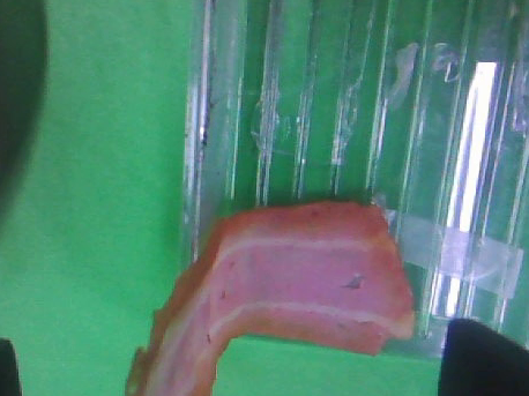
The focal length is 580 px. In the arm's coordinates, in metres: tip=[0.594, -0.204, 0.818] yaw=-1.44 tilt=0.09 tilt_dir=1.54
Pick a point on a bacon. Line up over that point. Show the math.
Bacon: pixel (299, 289)
Spot straight below the gripper: (232, 268)
Offset right in the image ≈ 0.021 m
Offset up in the image ≈ -0.012 m
Image right, in the arm's axes = (cos(yaw), sin(yaw)) = (cos(-1.44), sin(-1.44)) = (0.130, -0.991)
Image up, in the arm's axes = (-sin(yaw), cos(yaw)) = (0.991, 0.130)
Move = offset right × image right + offset up × image up = 0.021 × (0.130, -0.991) + (-0.012) × (0.991, 0.130) = (-0.009, -0.022) m
Target = tip + move = (0.594, -0.204) + (-0.009, -0.022) = (0.585, -0.226) m
Length of the move = √((-0.009)² + (-0.022)²) = 0.024 m
Lined up before moving (within 0.02 m)? 0.024 ≥ 0.02, so no
